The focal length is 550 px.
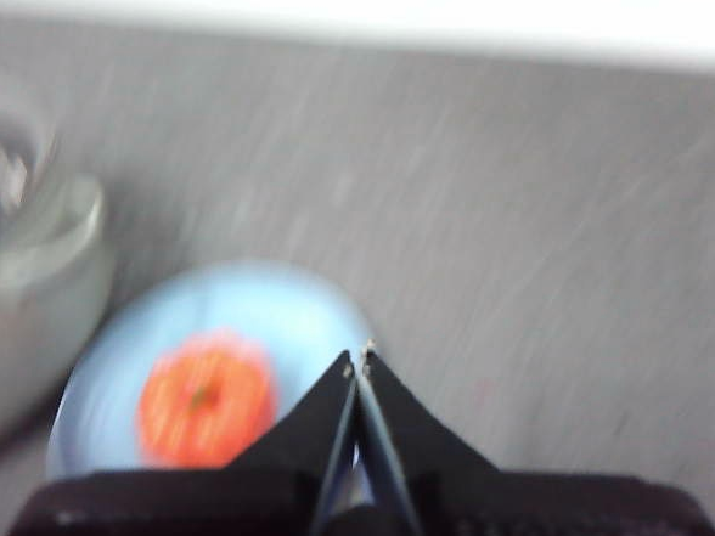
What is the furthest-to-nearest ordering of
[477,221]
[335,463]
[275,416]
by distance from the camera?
1. [477,221]
2. [275,416]
3. [335,463]

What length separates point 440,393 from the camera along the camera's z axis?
1.228ft

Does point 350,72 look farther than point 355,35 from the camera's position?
No

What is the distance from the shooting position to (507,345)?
40.0 centimetres

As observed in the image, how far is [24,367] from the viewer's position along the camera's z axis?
1.073ft

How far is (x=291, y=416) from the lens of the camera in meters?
0.094

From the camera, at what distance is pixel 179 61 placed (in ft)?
2.395

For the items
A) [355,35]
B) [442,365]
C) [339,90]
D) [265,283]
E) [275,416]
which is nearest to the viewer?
[275,416]

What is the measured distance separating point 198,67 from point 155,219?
30.5 cm

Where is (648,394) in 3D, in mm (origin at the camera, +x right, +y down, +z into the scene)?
(194, 84, 370)

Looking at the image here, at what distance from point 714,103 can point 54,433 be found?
72.9cm

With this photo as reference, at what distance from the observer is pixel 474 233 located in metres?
0.487

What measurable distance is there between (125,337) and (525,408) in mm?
280

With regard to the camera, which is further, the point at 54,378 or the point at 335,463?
the point at 54,378

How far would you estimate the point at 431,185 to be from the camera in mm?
538

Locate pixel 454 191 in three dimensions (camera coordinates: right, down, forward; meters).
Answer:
(0.094, -0.075, 0.531)

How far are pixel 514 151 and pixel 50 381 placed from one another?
46.8cm

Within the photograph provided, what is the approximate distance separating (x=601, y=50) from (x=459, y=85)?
20.5cm

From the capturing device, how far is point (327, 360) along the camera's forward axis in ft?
1.281

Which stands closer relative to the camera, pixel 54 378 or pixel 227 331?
pixel 54 378

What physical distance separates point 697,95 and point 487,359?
48.4 cm

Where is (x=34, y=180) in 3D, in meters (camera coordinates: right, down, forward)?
(-0.188, -0.051, 0.320)

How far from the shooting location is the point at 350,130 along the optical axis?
61.2cm
